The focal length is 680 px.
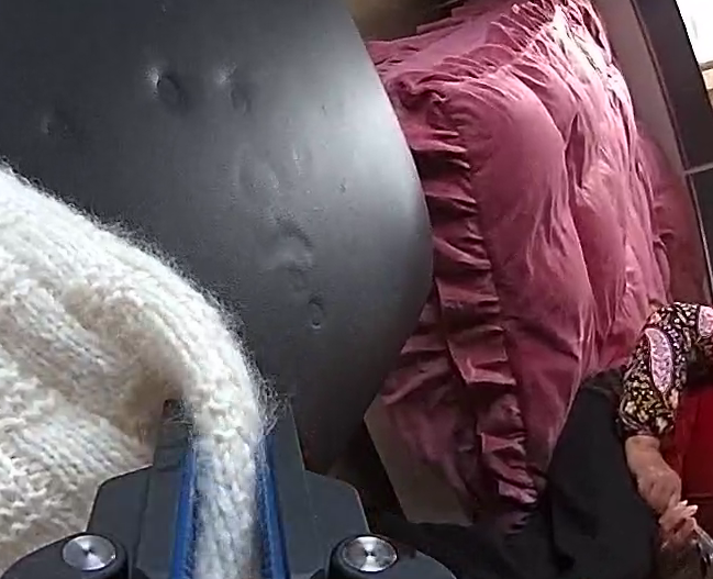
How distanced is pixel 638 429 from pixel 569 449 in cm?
12.1

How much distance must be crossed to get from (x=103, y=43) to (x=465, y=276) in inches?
27.58

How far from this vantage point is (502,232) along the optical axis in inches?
36.13

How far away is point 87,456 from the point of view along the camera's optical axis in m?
0.13

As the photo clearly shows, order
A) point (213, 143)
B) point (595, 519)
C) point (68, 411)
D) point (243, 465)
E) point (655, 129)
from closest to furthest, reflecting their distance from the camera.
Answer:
point (243, 465) < point (68, 411) < point (213, 143) < point (595, 519) < point (655, 129)

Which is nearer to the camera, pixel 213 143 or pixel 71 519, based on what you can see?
pixel 71 519

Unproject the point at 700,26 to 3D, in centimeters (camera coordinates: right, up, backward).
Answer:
(147.5, 102.0, -239.9)

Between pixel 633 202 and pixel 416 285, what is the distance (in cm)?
131.0

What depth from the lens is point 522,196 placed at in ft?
3.02

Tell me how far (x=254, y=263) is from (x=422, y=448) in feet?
2.63

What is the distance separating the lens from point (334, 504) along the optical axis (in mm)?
96

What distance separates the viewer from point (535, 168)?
3.063 feet

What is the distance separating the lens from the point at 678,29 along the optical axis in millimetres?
2398

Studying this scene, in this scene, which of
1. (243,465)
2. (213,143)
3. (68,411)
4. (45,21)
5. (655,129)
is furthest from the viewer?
(655,129)

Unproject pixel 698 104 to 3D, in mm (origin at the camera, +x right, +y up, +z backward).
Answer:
(1476, 725, -2530)

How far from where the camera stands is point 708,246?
2.86 metres

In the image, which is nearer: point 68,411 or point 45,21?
point 68,411

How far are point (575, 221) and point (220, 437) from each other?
1.12m

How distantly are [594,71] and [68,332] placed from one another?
6.208 ft

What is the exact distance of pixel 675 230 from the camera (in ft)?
8.18

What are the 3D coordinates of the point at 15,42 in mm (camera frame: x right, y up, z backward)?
(-149, 110, -260)

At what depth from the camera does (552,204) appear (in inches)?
38.96

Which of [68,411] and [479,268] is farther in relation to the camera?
[479,268]
